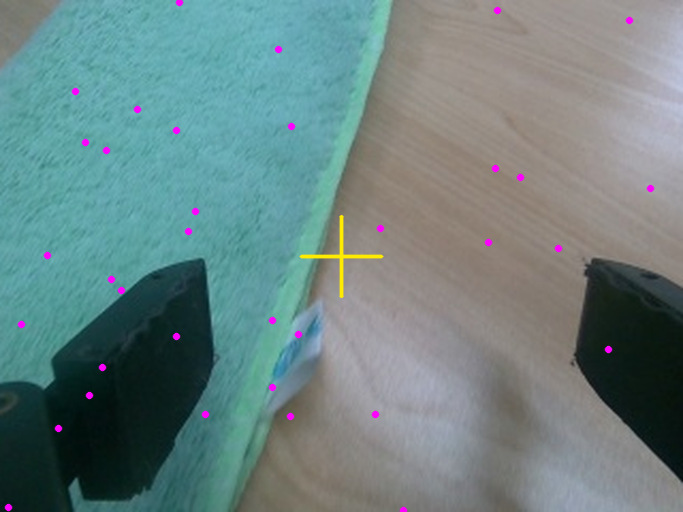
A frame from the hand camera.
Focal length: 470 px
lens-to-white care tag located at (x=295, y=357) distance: 4.8 inches
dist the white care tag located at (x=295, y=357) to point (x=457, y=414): 1.8 inches
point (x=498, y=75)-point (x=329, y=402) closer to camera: point (x=329, y=402)
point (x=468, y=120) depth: 6.6 inches
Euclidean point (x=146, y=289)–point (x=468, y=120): 5.2 inches
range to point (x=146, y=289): 3.2 inches
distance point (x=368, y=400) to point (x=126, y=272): 2.9 inches
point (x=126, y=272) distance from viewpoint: 5.0 inches
